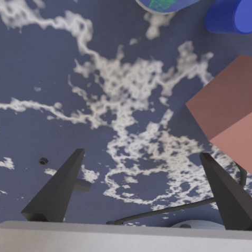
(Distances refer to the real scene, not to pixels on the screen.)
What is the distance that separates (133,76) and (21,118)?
13.4 cm

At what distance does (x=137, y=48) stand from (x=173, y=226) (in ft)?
1.035

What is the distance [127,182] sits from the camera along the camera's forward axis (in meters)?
0.218

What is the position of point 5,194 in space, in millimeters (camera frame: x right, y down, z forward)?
(-220, 125, 261)

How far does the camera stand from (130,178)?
21.2 centimetres

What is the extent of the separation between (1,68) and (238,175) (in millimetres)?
308

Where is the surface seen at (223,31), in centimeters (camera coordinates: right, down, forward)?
(6.1, -5.9, 8.4)

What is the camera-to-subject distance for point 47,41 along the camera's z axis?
114mm

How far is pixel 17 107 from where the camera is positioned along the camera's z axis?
0.499 ft

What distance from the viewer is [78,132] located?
166mm

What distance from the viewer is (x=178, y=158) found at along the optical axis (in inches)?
7.11

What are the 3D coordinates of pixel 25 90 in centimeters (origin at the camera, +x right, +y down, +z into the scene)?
(-9.9, -3.4, 14.1)

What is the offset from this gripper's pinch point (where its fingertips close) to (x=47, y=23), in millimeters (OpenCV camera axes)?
(-74, -102, -21)

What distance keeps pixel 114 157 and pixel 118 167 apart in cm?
2.0

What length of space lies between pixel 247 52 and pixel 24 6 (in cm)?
17.2

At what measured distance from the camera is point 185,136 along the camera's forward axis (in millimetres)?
159

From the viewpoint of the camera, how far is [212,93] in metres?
0.111

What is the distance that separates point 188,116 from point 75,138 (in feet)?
0.435

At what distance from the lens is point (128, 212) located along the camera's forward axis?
27.6cm
